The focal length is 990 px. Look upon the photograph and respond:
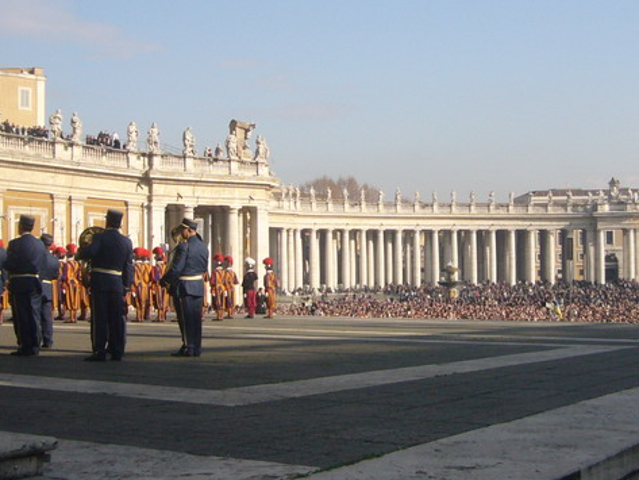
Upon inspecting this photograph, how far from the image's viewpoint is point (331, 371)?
9.91 metres

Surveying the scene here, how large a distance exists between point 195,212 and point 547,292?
25331 millimetres

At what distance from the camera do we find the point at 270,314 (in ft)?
93.6

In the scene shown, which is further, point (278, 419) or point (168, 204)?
point (168, 204)

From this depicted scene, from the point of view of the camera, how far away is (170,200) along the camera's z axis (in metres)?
52.9

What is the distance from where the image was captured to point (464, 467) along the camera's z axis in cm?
466

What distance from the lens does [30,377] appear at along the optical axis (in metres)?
9.32

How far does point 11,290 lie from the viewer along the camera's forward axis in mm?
12399

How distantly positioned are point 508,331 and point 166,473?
14978mm

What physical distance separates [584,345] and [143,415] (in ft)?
31.2

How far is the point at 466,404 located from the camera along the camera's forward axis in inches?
285

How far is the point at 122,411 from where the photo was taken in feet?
22.6

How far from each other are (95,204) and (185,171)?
762cm

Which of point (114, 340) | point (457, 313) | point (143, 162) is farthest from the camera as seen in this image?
point (143, 162)

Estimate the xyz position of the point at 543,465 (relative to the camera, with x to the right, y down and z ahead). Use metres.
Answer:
(1.06, 1.07, 4.61)

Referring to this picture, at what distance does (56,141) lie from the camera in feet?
147

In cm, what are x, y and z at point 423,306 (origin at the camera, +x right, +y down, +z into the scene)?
(493, 313, 4651)

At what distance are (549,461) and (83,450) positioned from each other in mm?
2380

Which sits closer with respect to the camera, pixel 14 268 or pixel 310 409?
pixel 310 409

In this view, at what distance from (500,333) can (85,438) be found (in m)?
13.4

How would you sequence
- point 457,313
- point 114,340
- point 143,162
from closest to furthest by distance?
point 114,340 < point 457,313 < point 143,162

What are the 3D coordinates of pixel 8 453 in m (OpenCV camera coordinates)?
(-1.34, 0.93, 4.48)

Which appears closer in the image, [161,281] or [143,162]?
[161,281]
